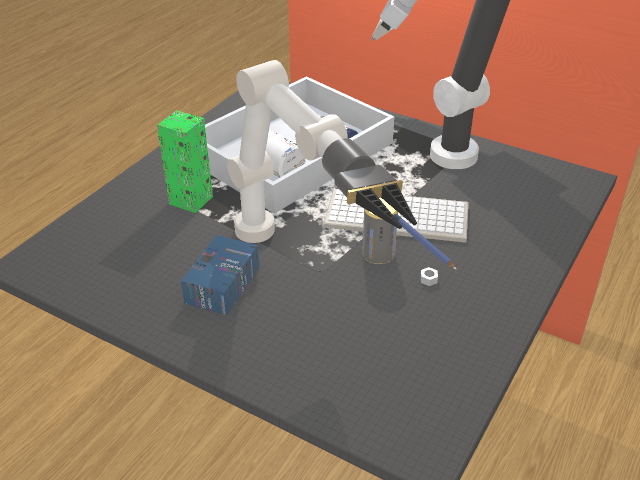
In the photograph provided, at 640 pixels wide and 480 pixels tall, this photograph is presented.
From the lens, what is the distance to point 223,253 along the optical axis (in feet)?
4.929

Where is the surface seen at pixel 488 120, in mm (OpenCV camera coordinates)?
(456, -324, 2105)

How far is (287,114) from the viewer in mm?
1353

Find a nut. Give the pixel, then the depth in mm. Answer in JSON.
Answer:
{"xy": [431, 277], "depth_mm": 1509}

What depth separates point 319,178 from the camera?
176.2cm

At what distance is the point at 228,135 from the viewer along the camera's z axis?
1907 millimetres

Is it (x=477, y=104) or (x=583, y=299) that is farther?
(x=583, y=299)

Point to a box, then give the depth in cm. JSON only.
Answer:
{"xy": [185, 160], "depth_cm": 161.8}

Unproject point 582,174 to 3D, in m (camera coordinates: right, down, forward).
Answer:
(0.612, -0.153, 1.811)

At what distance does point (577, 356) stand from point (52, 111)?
2.473 m

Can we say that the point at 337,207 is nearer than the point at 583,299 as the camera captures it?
Yes

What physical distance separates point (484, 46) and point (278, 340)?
75.4cm

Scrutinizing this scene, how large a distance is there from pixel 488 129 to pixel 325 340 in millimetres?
975

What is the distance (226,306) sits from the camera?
4.723 ft

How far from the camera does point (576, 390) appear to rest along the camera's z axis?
2.235 meters

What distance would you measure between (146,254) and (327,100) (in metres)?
0.679

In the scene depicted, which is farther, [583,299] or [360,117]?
[583,299]

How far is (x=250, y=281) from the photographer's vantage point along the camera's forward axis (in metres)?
1.527

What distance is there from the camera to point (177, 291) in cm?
150.6
